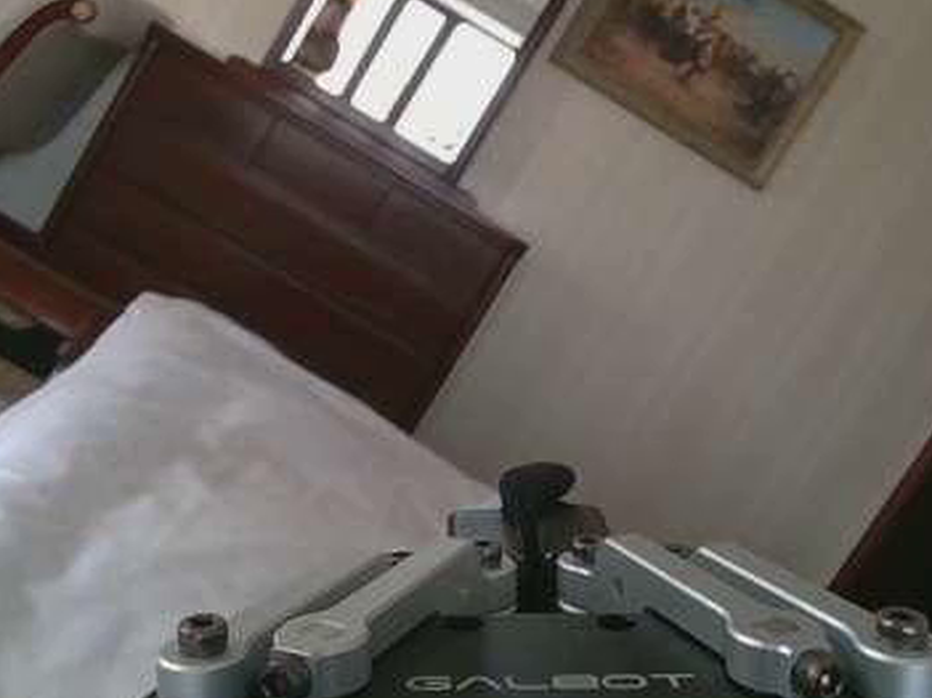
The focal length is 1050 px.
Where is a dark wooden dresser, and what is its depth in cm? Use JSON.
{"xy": [229, 192], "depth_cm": 283.3}
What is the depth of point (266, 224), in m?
2.852
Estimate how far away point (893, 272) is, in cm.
343.3
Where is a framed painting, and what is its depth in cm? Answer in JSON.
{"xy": [689, 30], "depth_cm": 328.0}
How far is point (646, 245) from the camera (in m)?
3.379
